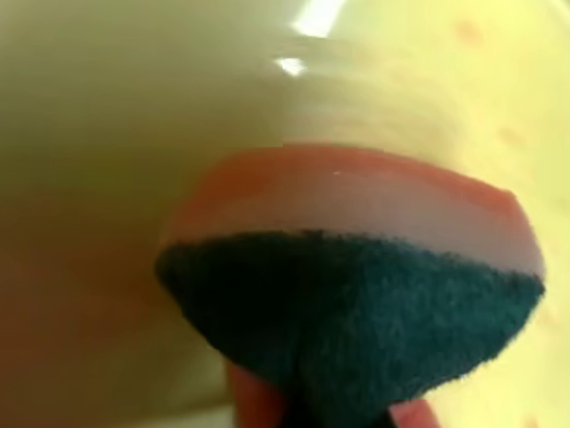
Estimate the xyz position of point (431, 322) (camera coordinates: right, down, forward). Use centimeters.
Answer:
(2.1, 1.6, 7.2)

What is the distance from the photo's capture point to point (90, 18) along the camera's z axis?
3.47 inches

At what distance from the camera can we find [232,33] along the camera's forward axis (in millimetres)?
92

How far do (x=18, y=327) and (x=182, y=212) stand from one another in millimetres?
36

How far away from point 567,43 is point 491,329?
0.218 feet

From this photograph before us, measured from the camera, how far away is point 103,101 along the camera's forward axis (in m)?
0.09

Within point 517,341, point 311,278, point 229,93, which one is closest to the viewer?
point 311,278

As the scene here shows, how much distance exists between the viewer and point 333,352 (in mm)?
73

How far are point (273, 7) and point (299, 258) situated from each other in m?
0.05

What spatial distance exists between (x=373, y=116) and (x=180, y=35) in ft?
0.12

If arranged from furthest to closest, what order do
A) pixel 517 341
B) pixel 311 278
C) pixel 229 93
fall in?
pixel 517 341 → pixel 229 93 → pixel 311 278

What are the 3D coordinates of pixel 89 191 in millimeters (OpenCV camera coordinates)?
(-34, -4, 93)

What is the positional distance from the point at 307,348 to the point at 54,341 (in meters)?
0.05

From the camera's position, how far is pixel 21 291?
95mm

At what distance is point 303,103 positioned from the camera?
9.6 centimetres

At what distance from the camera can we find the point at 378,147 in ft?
0.33

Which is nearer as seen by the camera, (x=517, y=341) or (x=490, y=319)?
(x=490, y=319)

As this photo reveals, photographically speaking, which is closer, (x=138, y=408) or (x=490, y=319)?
(x=490, y=319)

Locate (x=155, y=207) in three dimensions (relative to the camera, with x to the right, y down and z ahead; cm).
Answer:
(-2.3, -0.1, 9.5)

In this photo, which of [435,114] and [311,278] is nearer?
[311,278]

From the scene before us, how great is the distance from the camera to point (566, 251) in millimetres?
112

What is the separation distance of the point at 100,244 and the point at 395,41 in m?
0.07

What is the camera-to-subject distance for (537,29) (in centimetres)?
10.1
